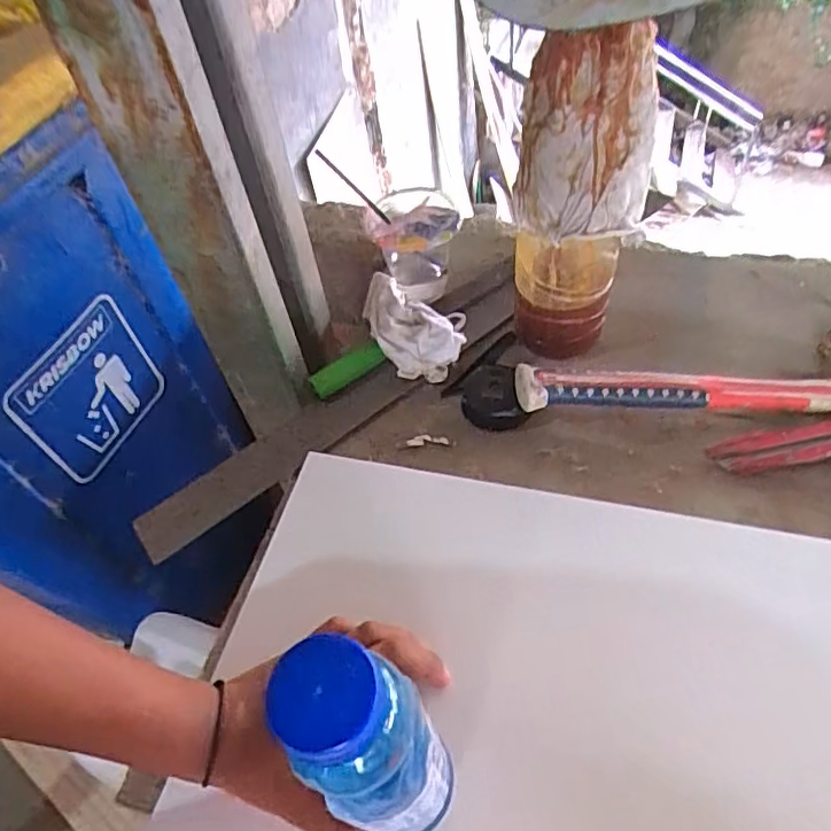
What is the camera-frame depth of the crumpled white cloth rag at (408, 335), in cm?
64.5
